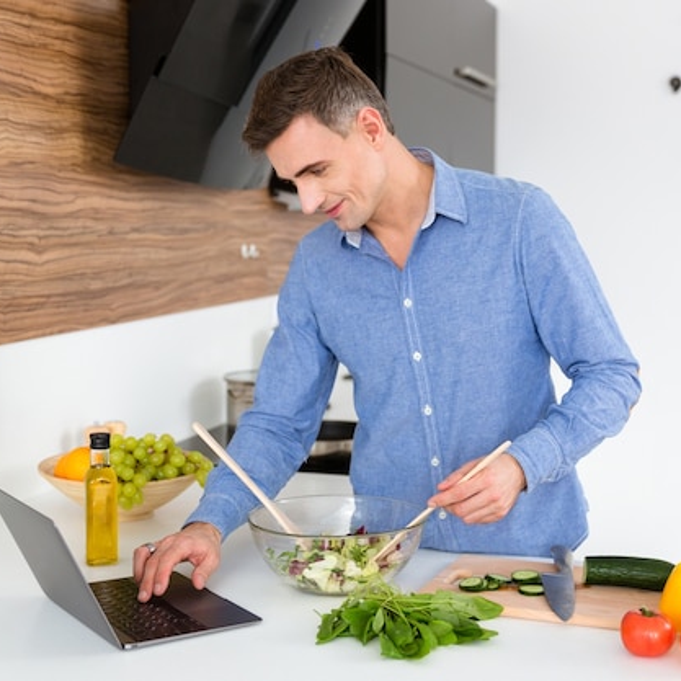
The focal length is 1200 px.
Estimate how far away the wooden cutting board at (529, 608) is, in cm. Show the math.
Opposite edges: (429, 581), (657, 609)
Physical size across the view ≈ 28.1 cm
Size in the image = √((657 − 429)² + (609 − 581)²) = 230 px
Depth = focal length × physical size / size in the image = 1200 × 28.1 / 230 = 146.6 cm
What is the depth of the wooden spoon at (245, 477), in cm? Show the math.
Opposite edges: (193, 422), (294, 533)
Physical size across the view ≈ 20.0 cm
Size in the image = √((294 − 193)² + (533 − 422)²) = 150 px
Depth = focal length × physical size / size in the image = 1200 × 20.0 / 150 = 160.0 cm
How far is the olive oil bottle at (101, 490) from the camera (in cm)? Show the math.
Opposite edges: (102, 431), (101, 566)
Physical size across the view ≈ 19.2 cm
Size in the image = √((102 − 101)² + (566 − 431)²) = 135 px
Depth = focal length × physical size / size in the image = 1200 × 19.2 / 135 = 170.7 cm
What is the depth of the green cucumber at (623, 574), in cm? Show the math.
Opposite edges: (582, 565), (670, 573)
Physical size across the view ≈ 11.0 cm
Size in the image = √((670 − 582)² + (573 − 565)²) = 88 px
Depth = focal length × physical size / size in the image = 1200 × 11.0 / 88 = 150.0 cm
